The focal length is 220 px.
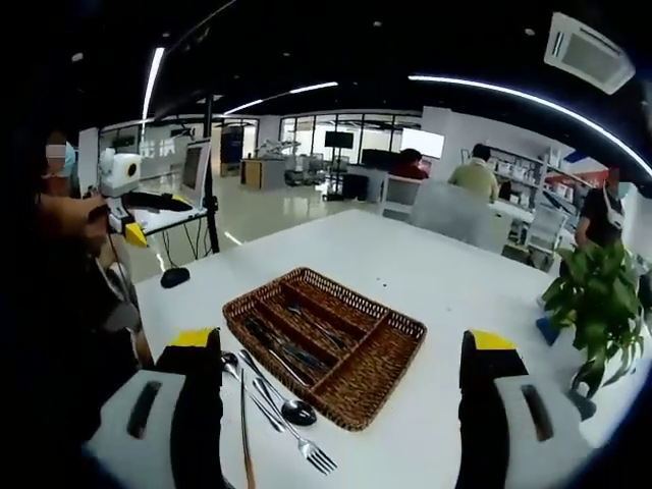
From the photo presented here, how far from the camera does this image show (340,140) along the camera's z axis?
4120mm

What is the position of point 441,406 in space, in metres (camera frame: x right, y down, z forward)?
(0.183, 0.299, 0.257)

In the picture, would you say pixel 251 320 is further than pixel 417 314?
No

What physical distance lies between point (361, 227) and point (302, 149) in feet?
18.454

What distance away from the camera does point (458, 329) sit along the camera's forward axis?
447 millimetres

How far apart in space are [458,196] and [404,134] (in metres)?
2.024

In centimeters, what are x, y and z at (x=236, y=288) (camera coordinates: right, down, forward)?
(-27.1, 13.8, 52.2)

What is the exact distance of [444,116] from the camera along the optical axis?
159.72 inches

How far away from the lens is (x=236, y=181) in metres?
5.880

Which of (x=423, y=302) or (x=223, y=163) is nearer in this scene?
(x=423, y=302)

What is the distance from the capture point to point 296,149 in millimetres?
5780

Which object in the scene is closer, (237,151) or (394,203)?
(394,203)

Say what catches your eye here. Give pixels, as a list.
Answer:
- fork (319, 459)
- potted plant (595, 306)
- thin knife (245, 428)
- brown wicker tray (393, 382)

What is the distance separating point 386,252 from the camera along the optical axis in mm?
814

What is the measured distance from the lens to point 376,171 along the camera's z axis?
4.348 m

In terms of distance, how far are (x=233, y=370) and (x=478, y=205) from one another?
1.288 m

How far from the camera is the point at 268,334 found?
391mm

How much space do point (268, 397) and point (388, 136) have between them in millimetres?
5995
